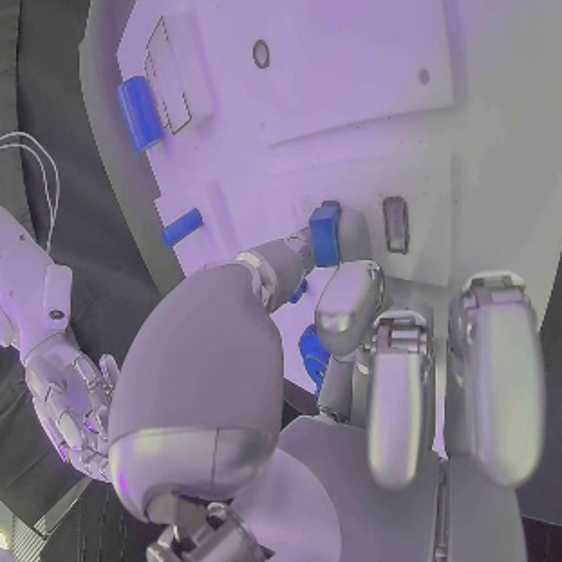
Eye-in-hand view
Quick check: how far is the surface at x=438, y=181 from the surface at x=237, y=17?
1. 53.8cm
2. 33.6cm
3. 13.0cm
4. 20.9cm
3.
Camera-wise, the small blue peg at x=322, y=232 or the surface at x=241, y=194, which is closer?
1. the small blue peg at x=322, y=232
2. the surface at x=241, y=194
1.
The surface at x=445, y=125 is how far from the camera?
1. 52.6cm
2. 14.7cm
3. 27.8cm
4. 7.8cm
4.
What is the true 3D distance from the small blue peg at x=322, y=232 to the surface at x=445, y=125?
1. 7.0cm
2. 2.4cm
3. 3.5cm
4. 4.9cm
1.
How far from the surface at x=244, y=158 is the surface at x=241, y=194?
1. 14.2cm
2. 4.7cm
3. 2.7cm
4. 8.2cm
3.
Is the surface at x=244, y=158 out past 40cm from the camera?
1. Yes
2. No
2.
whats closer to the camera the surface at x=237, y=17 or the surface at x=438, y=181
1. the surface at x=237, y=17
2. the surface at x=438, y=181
2.
